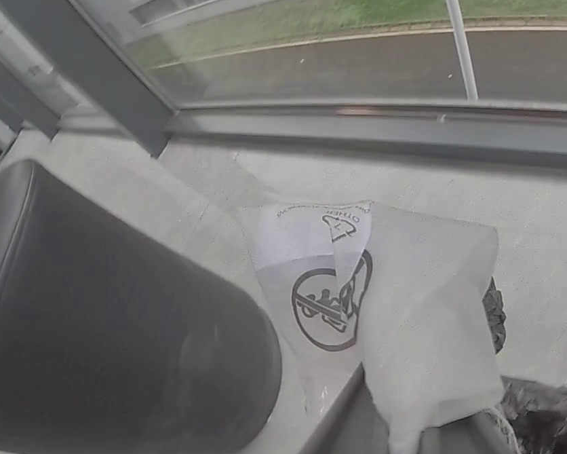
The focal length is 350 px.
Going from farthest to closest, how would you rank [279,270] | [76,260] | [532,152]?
[532,152] → [76,260] → [279,270]

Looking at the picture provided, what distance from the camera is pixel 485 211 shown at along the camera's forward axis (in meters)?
0.51

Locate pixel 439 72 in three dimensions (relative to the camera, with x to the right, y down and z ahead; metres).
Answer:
(0.253, -0.259, 0.513)

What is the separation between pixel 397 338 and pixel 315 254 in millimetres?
36

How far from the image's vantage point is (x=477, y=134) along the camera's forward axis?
521mm

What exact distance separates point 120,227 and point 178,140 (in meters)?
0.77

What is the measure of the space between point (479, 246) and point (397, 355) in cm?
3.7

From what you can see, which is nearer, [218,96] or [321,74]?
[321,74]

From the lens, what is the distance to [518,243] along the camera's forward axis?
0.45m

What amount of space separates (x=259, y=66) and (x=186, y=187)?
1.312 feet

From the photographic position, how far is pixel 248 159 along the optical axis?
89.6 cm

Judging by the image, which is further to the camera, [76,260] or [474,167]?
[474,167]

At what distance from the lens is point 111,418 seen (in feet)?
1.16

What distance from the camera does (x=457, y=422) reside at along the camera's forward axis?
6.2 centimetres

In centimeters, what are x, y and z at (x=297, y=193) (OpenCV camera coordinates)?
(2.8, -7.0, 75.5)

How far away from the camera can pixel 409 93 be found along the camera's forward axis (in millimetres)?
598

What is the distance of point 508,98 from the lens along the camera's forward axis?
18.95 inches

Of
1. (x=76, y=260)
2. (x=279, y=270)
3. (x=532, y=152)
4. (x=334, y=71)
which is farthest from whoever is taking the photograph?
(x=334, y=71)

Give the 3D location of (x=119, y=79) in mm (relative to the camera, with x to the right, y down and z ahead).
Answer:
(-507, -406, 994)

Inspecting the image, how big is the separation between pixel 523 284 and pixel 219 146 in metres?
0.83

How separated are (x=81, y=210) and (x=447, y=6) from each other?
0.52 m

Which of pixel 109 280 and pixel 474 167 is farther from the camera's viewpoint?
pixel 474 167

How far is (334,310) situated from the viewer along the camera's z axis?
0.319ft
